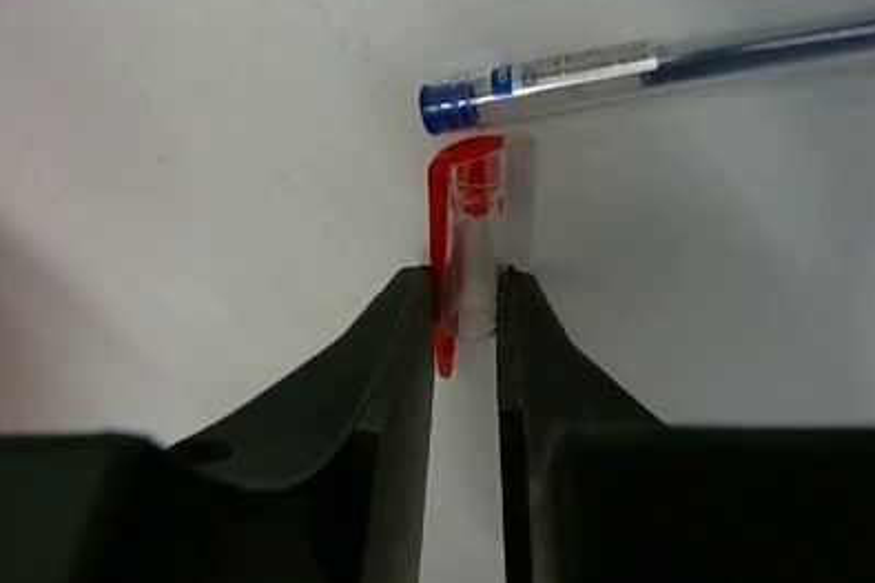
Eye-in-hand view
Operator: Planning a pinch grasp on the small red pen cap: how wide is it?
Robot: 1.1 cm
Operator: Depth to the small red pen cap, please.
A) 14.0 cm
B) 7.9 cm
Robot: A
